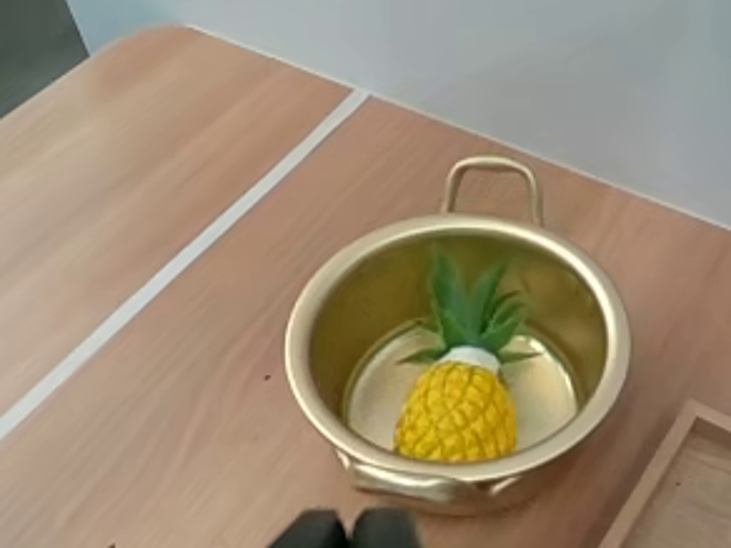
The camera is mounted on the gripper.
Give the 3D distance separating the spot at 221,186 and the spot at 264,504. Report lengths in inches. Roughly 9.9 inches
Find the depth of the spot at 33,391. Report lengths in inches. Roughly 22.3 inches
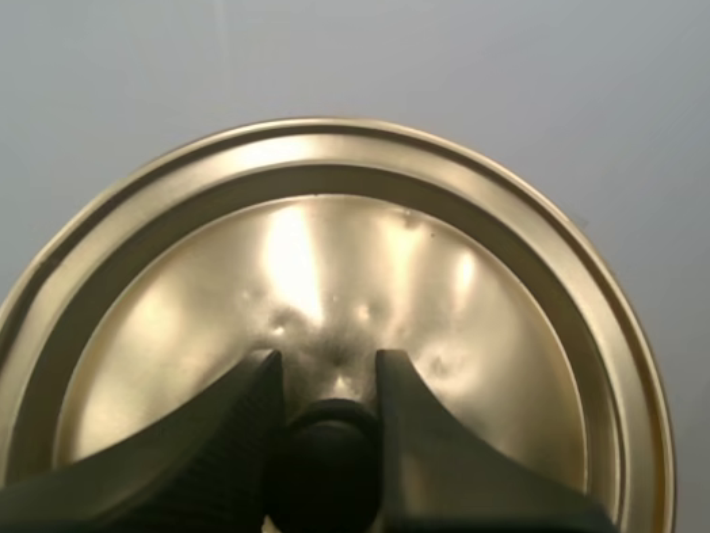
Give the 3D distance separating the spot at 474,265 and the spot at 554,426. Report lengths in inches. Roughly 1.9 inches
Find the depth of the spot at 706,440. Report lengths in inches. Roughly 17.5 inches
